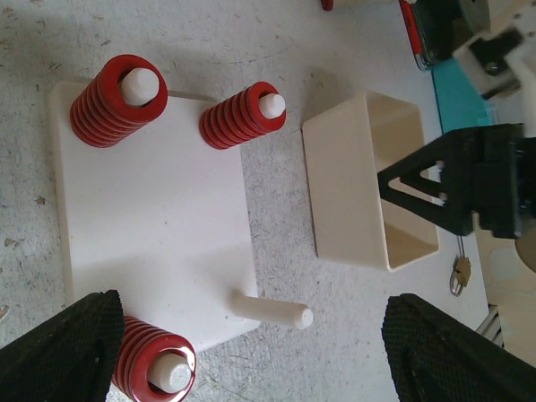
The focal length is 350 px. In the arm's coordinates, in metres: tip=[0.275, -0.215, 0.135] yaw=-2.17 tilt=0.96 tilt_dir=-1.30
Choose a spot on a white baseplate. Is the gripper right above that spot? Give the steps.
White baseplate: at (152, 206)
Spot straight below the gripper: (96, 293)
Offset right in the picture ≈ 0.024 m
Offset up in the picture ≈ 0.049 m
Picture right, in the arm's axes = (cos(yaw), sin(yaw)) = (cos(-2.17), sin(-2.17)) = (-0.564, -0.826)
Picture up, in the arm's axes = (-sin(yaw), cos(yaw)) = (0.826, -0.564)
Move = offset right * picture right + offset up * picture up = 0.024 * (-0.564, -0.826) + 0.049 * (0.826, -0.564) = (0.027, -0.047) m
New position = tip + move = (0.275, -0.215) + (0.027, -0.047) = (0.302, -0.262) m
Length of the move = sqrt(0.027^2 + (-0.047)^2) = 0.054 m
Lined up (within 0.02 m)? 0.054 >= 0.02, so no
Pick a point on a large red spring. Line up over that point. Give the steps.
Large red spring: at (146, 343)
Spot straight below the gripper: (96, 293)
Offset right in the picture ≈ 0.002 m
Offset up in the picture ≈ -0.017 m
Picture right, in the arm's axes = (cos(yaw), sin(yaw)) = (cos(-2.17), sin(-2.17)) = (-0.564, -0.826)
Picture up, in the arm's axes = (-sin(yaw), cos(yaw)) = (0.826, -0.564)
Move = offset right * picture right + offset up * picture up = 0.002 * (-0.564, -0.826) + (-0.017) * (0.826, -0.564) = (-0.015, 0.008) m
New position = tip + move = (0.275, -0.215) + (-0.015, 0.008) = (0.260, -0.207) m
Length of the move = sqrt((-0.015)^2 + 0.008^2) = 0.017 m
Lined up before the move (within 0.02 m)? 0.017 < 0.02, so yes
